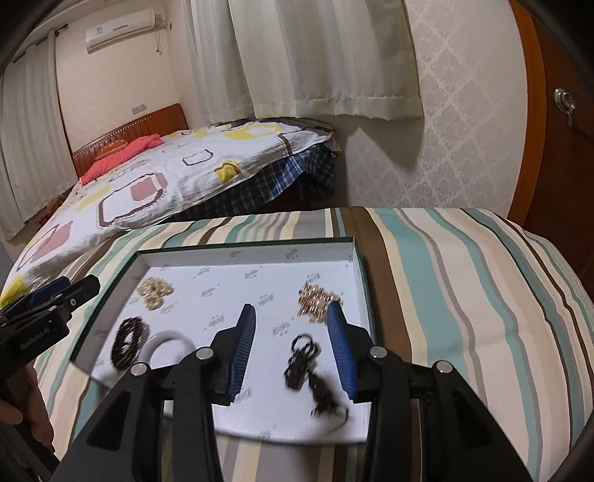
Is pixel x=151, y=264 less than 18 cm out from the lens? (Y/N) N.
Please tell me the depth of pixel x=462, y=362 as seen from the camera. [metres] 0.144 m or so.
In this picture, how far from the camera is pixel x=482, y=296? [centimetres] Depth: 19.1 cm.
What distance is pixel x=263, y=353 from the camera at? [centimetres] Approximately 19.5 cm.
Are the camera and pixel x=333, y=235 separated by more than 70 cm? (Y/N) N.
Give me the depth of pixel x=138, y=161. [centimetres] About 110.5 cm.
